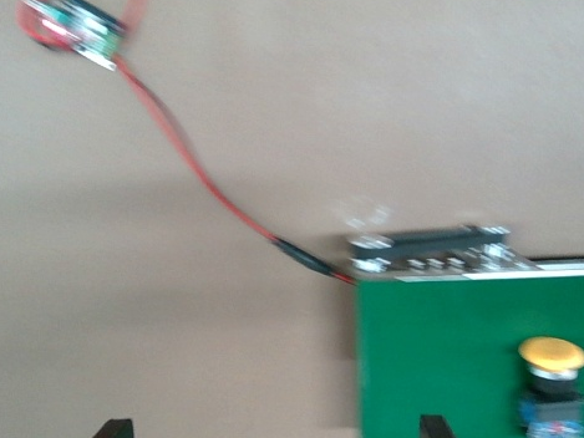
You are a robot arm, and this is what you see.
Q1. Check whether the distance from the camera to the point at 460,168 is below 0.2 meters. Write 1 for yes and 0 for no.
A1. 0

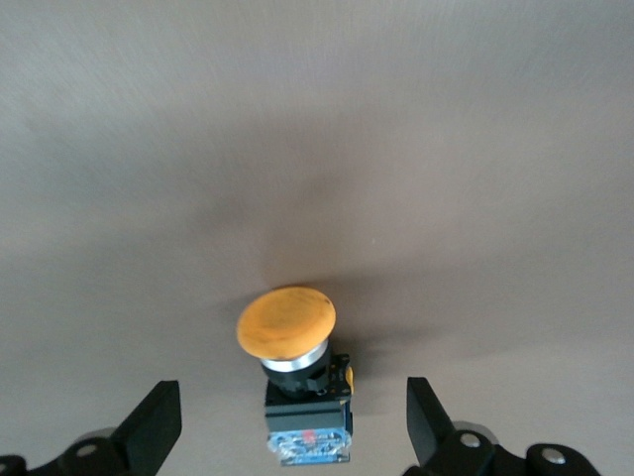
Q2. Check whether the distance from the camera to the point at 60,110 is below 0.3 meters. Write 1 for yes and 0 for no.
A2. 1

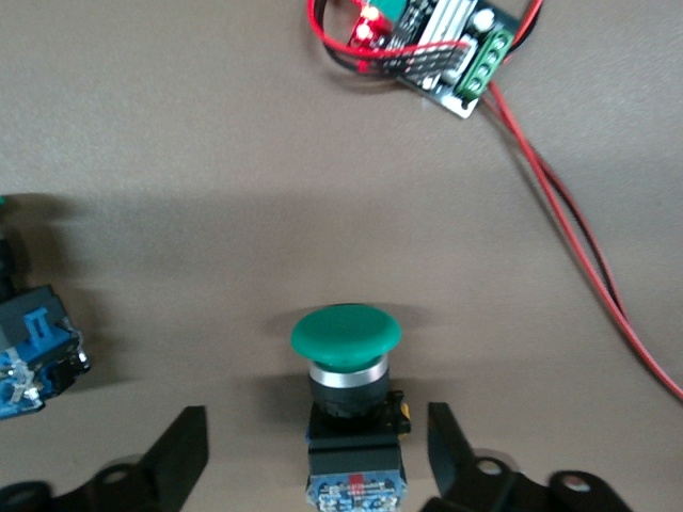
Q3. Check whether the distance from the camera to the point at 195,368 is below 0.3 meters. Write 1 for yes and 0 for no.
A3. 1

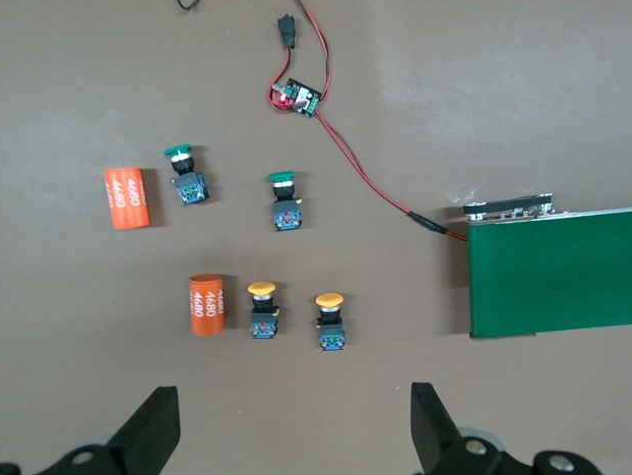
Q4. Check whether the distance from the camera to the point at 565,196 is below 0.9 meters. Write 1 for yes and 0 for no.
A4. 1

